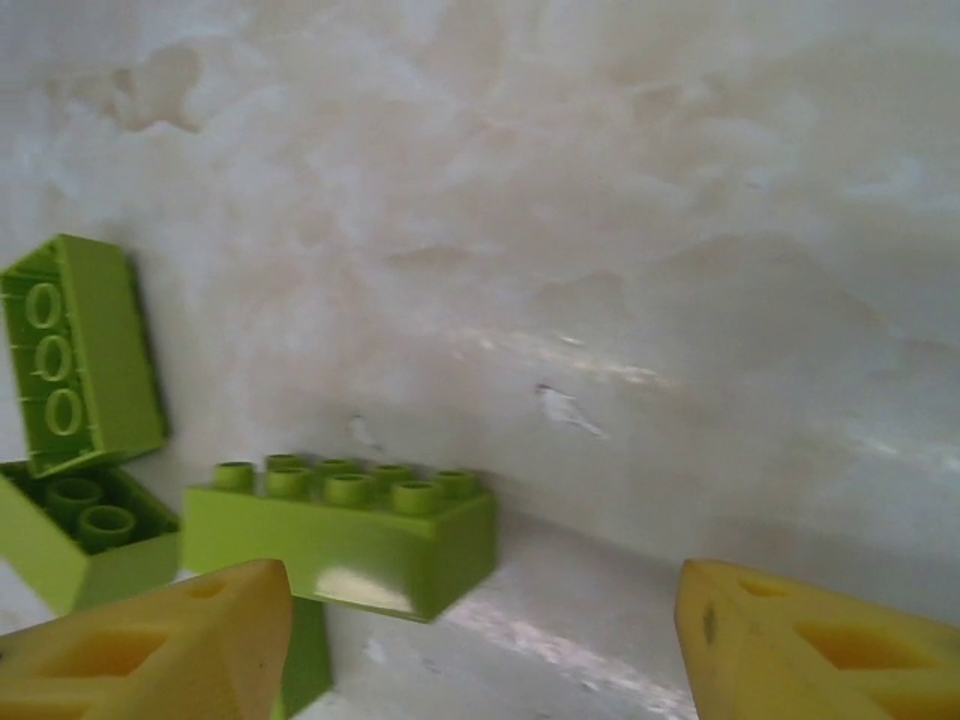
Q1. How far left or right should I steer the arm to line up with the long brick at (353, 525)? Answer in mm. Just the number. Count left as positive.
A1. +25

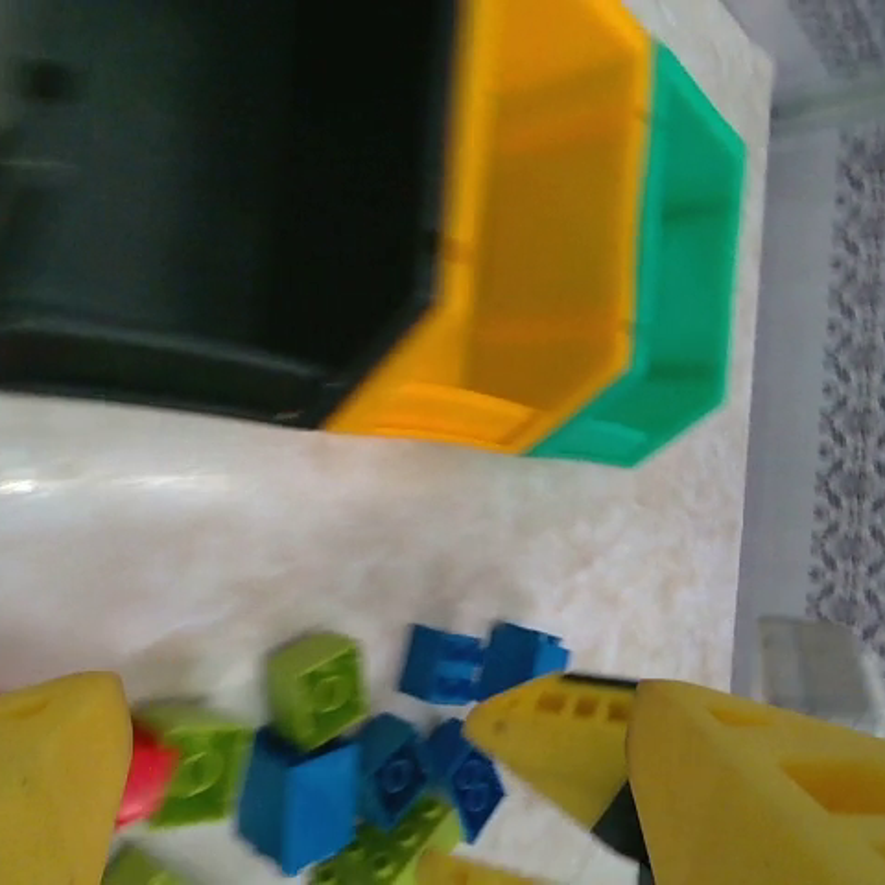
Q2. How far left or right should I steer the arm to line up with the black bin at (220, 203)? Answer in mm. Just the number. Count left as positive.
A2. +54

